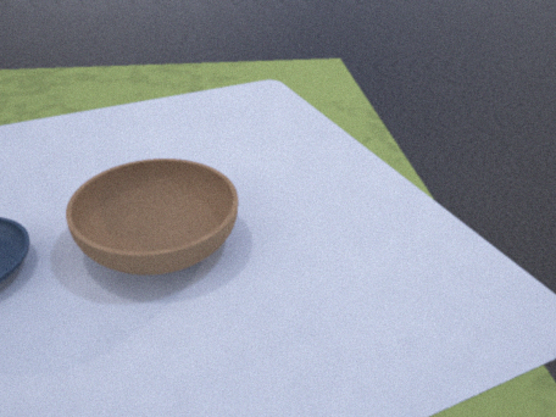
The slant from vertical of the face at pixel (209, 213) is 54 degrees.
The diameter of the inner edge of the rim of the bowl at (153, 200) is 8.8 cm.
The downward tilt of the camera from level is 35 degrees.
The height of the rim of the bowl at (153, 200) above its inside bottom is 2.5 cm.
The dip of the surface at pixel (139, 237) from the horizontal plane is 0 degrees.
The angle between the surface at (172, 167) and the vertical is 7 degrees.
